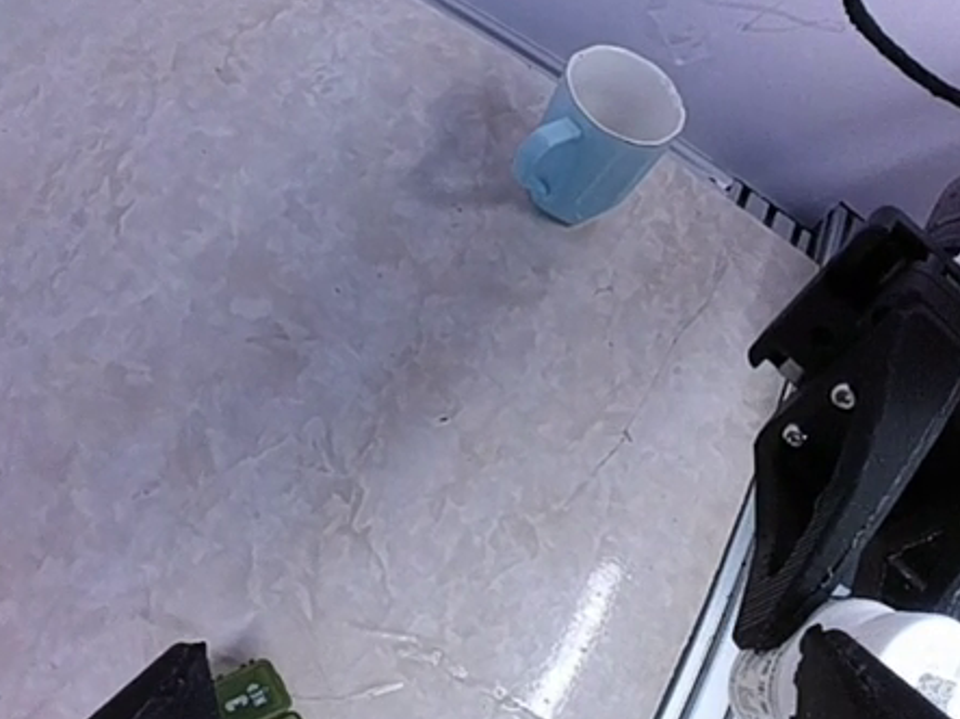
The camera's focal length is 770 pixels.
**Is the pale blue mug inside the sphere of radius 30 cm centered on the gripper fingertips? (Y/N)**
N

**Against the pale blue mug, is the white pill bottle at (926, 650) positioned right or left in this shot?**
right

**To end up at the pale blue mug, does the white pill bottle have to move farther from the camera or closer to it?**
farther

